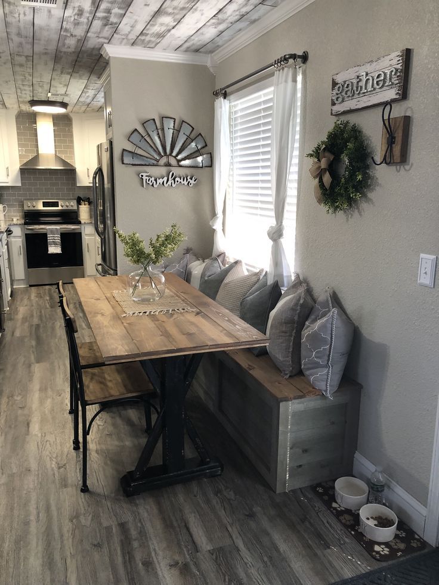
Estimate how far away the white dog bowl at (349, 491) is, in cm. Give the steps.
Endpoints: (351, 476), (351, 510)
Real size: about 16.7 cm
Size in the image = 510 - 476 = 34 px
Focal length: about 490 px
Distance from the camera = focal length * real size / size in the image = 490 * 16.7 / 34 = 240.7 cm
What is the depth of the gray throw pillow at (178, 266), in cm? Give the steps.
Endpoints: (189, 247), (174, 274)
Real size: about 27.6 cm
Size in the image = sqrt((189 - 174)^2 + (274 - 247)^2) = 31 px
Distance from the camera = focal length * real size / size in the image = 490 * 27.6 / 31 = 436.3 cm
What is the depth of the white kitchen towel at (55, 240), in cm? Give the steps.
Endpoints: (53, 227), (54, 254)
Real size: about 39.0 cm
Size in the image = sqrt((54 - 53)^2 + (254 - 227)^2) = 27 px
Distance from the camera = focal length * real size / size in the image = 490 * 39.0 / 27 = 707.8 cm
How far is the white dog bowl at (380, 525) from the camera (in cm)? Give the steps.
Endpoints: (377, 504), (378, 542)
Real size: about 17.2 cm
Size in the image = sqrt((378 - 377)^2 + (542 - 504)^2) = 38 px
Distance from the camera = focal length * real size / size in the image = 490 * 17.2 / 38 = 221.8 cm
